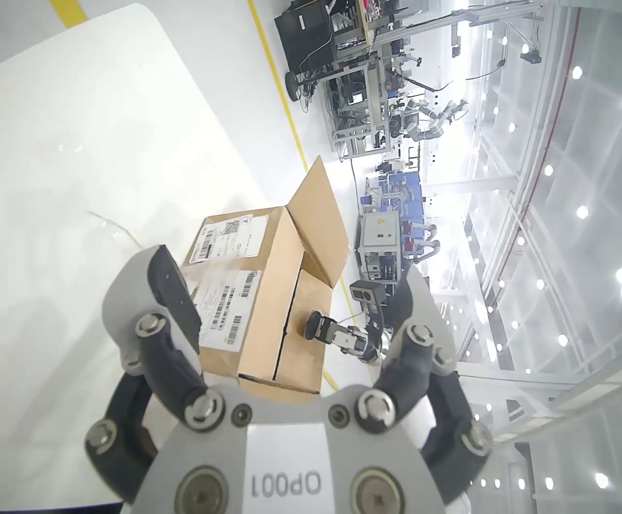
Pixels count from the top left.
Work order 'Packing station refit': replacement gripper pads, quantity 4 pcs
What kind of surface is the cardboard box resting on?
It is resting on a smooth, white tabletop.
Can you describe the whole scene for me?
A gripper with grey and black jaws is in the foreground, facing an open cardboard box with white labels on a white table. Behind it is a large, bright industrial space with equipment, yellow floor lines and many ceiling lights. The view appears turned on its side.
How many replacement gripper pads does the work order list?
4 pcs
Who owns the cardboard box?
I can't tell from the photo who owns it.
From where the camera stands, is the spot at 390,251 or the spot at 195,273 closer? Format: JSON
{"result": "spot at 195,273"}
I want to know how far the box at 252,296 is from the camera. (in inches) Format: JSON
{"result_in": 11.0}
